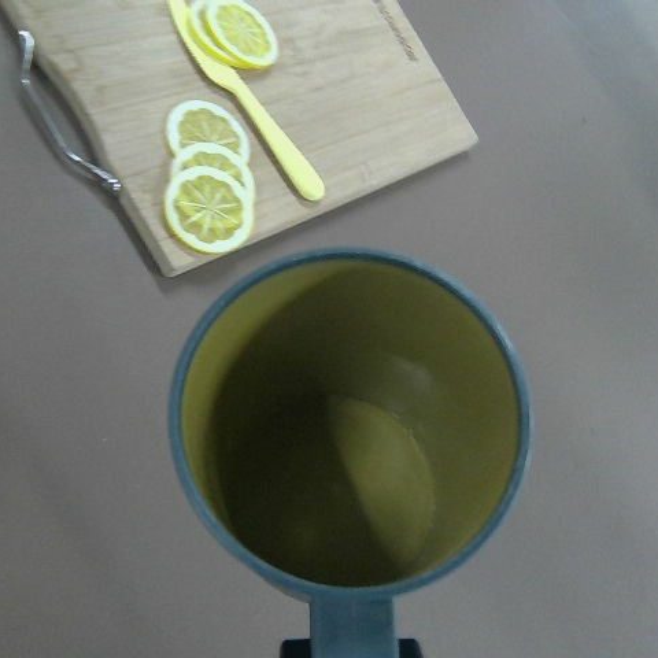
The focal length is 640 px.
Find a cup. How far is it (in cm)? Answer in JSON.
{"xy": [351, 407], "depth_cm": 21.0}
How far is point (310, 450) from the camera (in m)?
0.208
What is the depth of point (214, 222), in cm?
40.5
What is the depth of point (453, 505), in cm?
17.7
